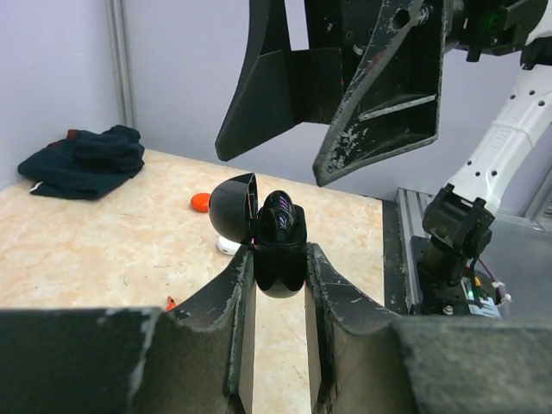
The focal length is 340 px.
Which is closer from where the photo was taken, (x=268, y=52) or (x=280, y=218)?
(x=280, y=218)

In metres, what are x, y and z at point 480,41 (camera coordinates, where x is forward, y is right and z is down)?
(0.257, 0.155, -0.128)

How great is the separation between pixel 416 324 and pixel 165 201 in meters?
0.67

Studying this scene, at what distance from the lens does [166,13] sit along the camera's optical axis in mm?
753

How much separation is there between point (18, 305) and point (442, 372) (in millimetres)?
520

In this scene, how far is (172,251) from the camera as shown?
0.53 m

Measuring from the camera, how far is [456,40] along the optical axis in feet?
0.84

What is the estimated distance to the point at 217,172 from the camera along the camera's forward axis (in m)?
0.79

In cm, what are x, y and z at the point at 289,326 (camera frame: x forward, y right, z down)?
(43.8, 1.2, 15.5)

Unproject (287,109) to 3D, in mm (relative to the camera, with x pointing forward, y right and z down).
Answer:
(233, 5, -67)

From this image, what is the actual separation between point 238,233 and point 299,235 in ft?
0.07

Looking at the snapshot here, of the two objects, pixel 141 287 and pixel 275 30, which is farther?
pixel 141 287

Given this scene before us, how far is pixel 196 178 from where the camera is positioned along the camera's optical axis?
75.0 cm

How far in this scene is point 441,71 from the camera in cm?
16.4

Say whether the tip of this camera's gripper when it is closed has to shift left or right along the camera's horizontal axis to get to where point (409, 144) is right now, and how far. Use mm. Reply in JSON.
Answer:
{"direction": "right", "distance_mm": 66}

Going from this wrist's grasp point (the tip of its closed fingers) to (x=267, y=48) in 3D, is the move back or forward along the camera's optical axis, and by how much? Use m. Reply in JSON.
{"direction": "forward", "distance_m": 0.058}

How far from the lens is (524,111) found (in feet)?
1.42

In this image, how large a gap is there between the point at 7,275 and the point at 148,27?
61.0 centimetres

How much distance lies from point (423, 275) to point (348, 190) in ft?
1.16

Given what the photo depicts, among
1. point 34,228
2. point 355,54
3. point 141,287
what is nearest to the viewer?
point 355,54

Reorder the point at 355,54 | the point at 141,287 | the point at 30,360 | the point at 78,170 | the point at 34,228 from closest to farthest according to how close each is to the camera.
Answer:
the point at 30,360
the point at 355,54
the point at 141,287
the point at 34,228
the point at 78,170

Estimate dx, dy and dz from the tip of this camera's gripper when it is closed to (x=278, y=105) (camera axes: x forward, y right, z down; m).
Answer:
(0.076, -0.002, -0.087)

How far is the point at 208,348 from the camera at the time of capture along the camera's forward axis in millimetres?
48

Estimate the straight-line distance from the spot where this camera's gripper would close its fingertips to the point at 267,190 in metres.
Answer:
0.60

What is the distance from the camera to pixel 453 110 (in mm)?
714

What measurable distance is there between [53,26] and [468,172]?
78.3 cm

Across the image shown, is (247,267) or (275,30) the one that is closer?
(247,267)
